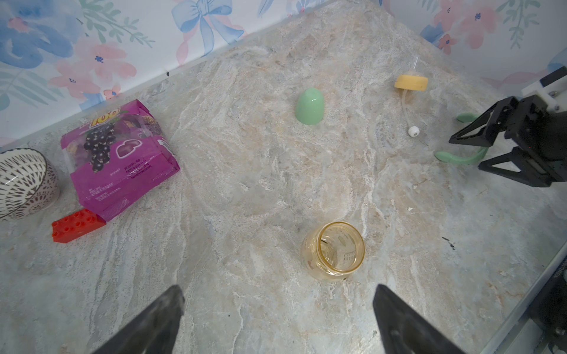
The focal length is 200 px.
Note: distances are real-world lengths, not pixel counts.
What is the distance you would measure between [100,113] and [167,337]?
523mm

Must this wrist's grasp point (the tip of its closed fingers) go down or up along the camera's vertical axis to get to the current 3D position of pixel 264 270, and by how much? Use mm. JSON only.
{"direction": "down", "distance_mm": 79}

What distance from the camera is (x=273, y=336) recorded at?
10.72 inches

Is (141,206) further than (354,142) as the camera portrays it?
No

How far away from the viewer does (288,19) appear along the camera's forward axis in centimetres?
55.0

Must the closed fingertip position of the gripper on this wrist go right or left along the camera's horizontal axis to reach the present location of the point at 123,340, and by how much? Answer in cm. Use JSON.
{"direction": "left", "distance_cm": 4.8}

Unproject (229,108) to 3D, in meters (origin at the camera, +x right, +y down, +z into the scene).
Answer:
(-0.107, -0.145, 0.426)

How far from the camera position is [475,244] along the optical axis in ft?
1.046

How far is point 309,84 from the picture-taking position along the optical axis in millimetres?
454

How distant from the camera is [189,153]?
1.257 ft

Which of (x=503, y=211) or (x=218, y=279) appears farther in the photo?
(x=503, y=211)

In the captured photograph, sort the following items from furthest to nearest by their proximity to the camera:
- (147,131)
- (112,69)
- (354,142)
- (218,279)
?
1. (112,69)
2. (354,142)
3. (147,131)
4. (218,279)

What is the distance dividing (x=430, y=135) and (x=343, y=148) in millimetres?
183

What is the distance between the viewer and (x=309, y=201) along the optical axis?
1.137 feet

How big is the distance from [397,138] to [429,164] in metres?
0.073

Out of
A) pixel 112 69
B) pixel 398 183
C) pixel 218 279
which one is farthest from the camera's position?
pixel 112 69

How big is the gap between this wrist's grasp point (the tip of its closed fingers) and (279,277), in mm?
223

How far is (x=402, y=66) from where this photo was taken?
0.477 metres

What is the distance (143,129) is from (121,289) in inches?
9.27

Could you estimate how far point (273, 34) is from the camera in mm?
522

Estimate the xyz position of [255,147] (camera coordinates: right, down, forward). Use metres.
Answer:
(-0.048, -0.060, 0.389)

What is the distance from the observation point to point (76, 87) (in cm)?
41.2

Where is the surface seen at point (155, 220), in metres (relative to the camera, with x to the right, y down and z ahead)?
(-0.208, 0.064, 0.333)

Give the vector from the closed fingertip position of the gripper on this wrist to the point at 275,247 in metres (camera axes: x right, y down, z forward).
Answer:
(-0.006, 0.051, 0.222)

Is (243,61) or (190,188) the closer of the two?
(190,188)

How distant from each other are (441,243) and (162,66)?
0.666 m

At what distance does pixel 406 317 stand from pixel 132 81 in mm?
610
